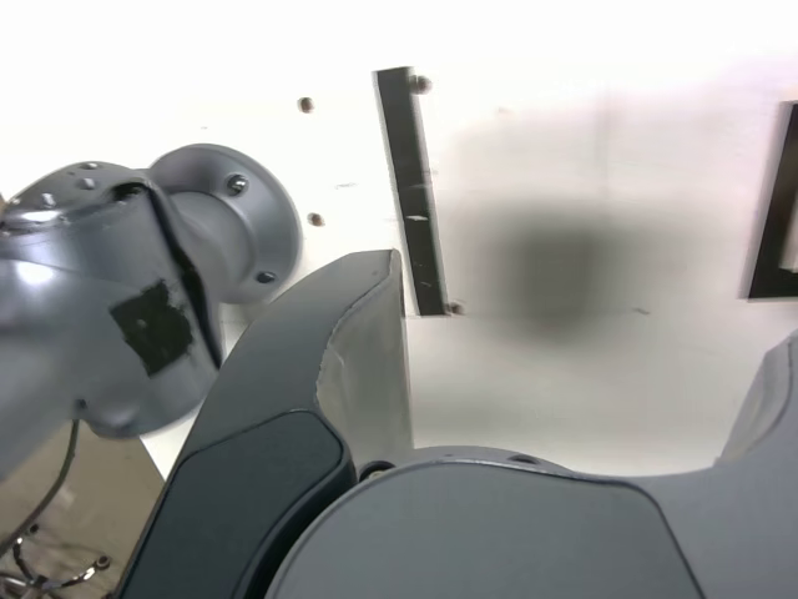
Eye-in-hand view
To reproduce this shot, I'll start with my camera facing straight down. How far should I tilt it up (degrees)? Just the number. 33
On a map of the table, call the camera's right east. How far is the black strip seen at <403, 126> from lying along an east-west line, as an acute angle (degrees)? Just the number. 80
